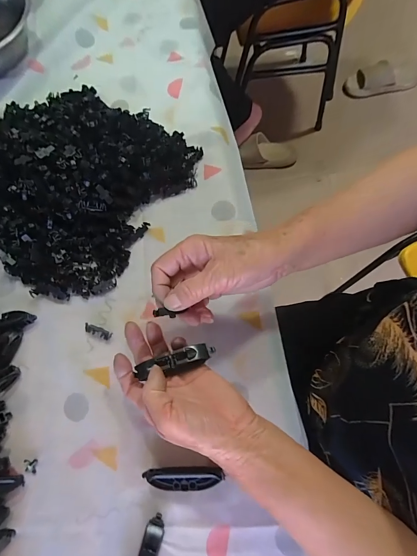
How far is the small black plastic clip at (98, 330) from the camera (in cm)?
37.1
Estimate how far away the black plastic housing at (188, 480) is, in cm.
30.9
